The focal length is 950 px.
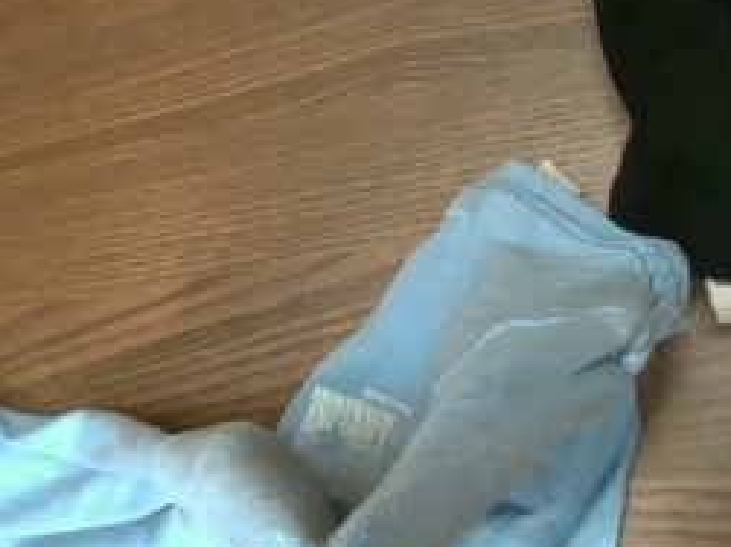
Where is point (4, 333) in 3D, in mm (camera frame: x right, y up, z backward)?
(-209, -35, -536)

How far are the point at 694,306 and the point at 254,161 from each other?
229 millimetres

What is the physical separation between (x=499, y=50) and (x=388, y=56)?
5.6cm

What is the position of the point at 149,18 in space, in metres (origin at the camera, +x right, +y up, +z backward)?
(-0.122, 0.144, -0.526)

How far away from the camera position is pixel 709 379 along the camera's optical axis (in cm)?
42.2

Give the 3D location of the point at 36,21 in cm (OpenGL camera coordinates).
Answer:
(-19.6, 15.0, -55.0)

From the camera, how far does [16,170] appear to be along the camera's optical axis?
0.54 m

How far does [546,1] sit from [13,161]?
31.4 cm

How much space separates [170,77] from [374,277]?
165 millimetres

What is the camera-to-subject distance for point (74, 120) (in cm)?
53.6

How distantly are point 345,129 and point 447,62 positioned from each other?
2.40 inches

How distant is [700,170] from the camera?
361 mm

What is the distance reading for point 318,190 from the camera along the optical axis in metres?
0.48

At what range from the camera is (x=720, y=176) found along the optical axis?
0.36 meters

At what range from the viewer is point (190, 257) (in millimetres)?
504

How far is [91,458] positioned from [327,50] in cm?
24.3

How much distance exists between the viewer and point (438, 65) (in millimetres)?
473

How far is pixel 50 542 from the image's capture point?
0.48 metres

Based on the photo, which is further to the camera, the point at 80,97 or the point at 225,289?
the point at 80,97
